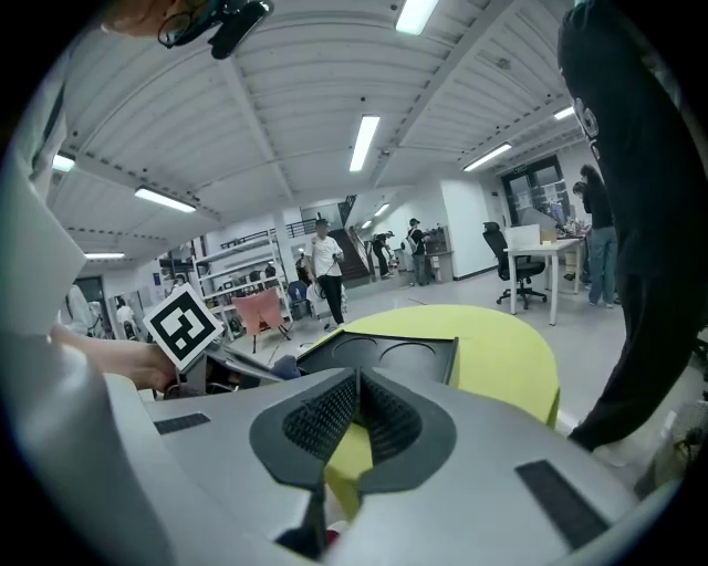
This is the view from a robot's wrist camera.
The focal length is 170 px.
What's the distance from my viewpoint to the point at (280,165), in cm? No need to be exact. 242
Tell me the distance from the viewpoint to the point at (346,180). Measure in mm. 3675
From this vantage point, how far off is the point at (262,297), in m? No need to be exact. 2.39
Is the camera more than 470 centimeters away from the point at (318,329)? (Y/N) N
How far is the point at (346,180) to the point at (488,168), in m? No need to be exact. 4.09
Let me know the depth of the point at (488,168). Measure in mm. 3479
